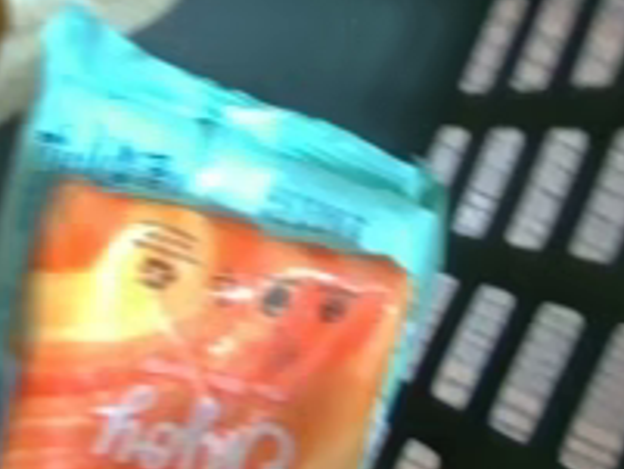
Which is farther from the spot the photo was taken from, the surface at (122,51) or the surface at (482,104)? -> the surface at (482,104)
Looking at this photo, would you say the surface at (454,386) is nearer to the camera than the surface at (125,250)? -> no
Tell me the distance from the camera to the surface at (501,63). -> ~25.7 cm
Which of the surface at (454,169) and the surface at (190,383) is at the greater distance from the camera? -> the surface at (454,169)
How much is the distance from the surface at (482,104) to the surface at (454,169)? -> ~1.7 cm
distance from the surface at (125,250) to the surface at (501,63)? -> ~14.7 cm
